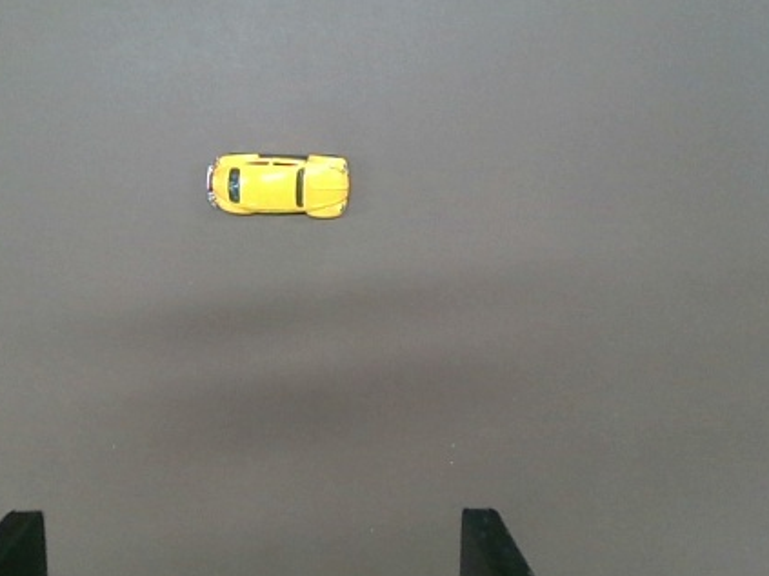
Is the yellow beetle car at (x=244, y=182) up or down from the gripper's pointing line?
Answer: Move up.
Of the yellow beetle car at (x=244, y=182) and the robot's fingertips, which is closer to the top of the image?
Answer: The yellow beetle car at (x=244, y=182) is nearer the top of the image than the robot's fingertips.
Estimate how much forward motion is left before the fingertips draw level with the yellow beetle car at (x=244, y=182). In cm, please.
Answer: About 37.8cm along the axis.
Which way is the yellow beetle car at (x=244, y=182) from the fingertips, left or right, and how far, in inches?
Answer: From here, 1.3in left.
